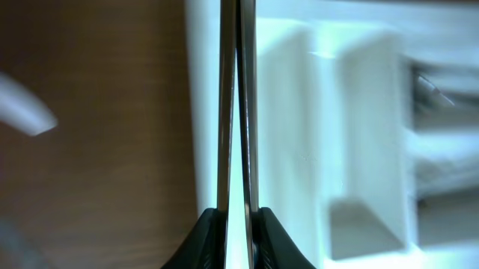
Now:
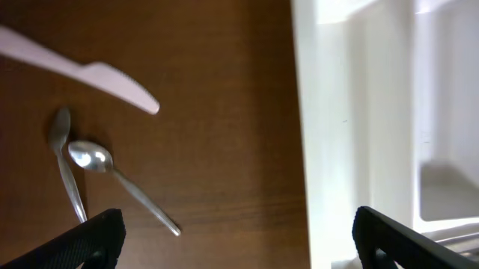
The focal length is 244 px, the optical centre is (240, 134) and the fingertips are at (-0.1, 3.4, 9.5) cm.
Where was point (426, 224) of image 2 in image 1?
[336, 263]
